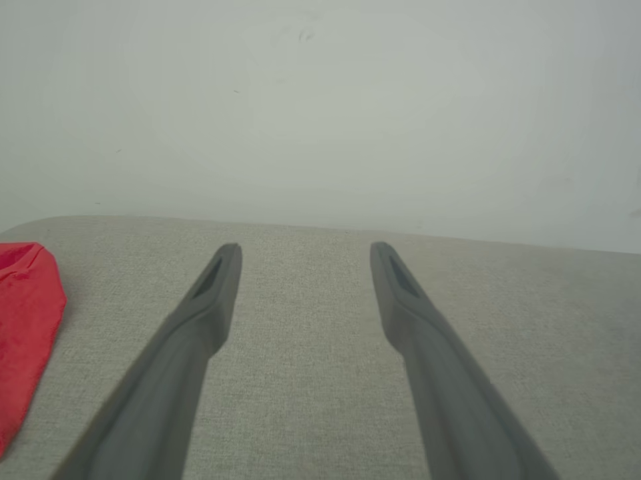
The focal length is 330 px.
farther one between the spot at pixel 15,74 and the spot at pixel 49,172	spot at pixel 49,172
the spot at pixel 305,100 compared to the spot at pixel 348,186, nearer	spot at pixel 305,100
nearer to lens (the spot at pixel 582,453 / the spot at pixel 577,57)	spot at pixel 582,453
the spot at pixel 158,33 distance from viewpoint (centimeters)	47.7
